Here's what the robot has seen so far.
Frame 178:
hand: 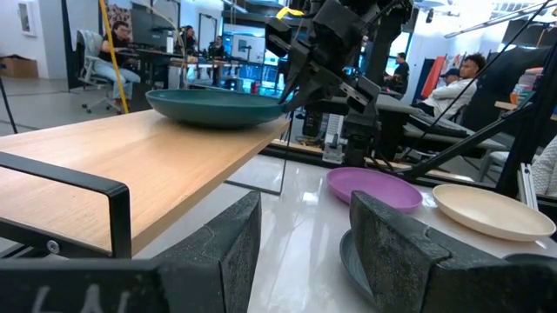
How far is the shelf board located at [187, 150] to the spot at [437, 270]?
0.267 metres
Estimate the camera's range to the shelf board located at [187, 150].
0.288 metres
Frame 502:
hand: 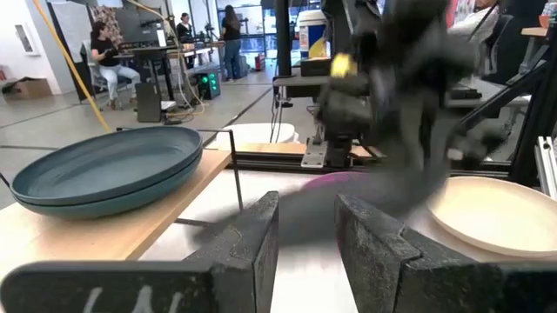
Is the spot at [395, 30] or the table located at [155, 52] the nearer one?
the spot at [395, 30]
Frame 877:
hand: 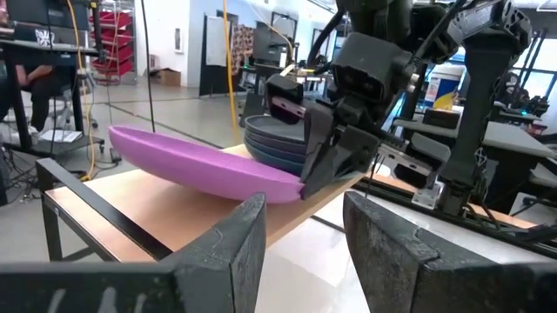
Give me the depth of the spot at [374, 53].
0.232 metres
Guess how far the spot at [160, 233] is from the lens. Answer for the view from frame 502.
0.275 metres
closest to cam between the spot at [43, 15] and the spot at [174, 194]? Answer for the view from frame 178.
the spot at [174, 194]
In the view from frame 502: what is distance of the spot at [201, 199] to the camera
0.581 metres
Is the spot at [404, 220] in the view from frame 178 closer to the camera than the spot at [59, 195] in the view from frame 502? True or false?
true
